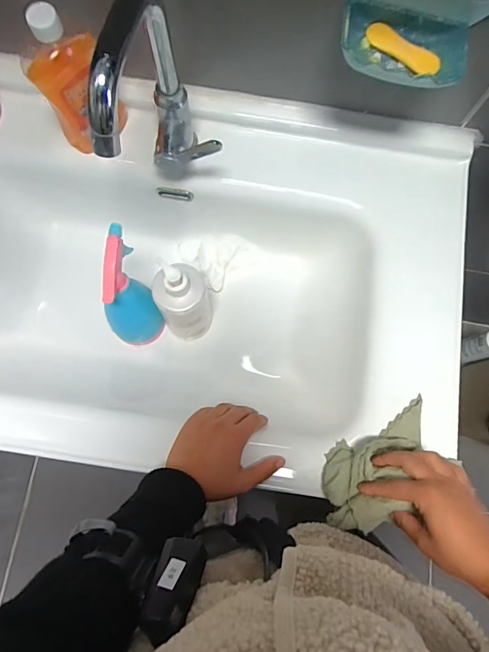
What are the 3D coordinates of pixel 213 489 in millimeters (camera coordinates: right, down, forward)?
(-34, 177, 427)

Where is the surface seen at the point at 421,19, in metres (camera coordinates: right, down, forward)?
(0.179, -0.309, 0.398)

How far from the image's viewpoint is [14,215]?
0.583m

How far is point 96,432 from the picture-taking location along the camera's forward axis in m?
0.690

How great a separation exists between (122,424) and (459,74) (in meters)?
0.686

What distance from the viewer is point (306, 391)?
0.646m

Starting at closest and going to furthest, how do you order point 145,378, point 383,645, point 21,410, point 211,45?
point 383,645 → point 211,45 → point 21,410 → point 145,378

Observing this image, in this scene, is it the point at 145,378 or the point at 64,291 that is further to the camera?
the point at 145,378

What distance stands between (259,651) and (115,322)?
46.8 centimetres

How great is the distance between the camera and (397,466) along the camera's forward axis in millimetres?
428

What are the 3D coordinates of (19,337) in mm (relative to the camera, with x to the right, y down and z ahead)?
(-344, 18, 606)

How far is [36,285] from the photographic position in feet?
2.034

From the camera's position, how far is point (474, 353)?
1126 mm

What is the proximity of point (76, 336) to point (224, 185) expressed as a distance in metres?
0.354

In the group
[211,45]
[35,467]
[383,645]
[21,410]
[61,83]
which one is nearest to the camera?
[383,645]

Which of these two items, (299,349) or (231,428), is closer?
(231,428)

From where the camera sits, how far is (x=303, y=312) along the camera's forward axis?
2.100 feet

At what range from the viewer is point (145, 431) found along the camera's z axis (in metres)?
0.723

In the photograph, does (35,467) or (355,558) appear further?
(35,467)

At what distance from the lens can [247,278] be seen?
0.684 m

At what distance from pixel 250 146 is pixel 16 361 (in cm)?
48.4

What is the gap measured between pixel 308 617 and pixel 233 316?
1.790 ft

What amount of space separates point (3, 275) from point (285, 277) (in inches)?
16.83
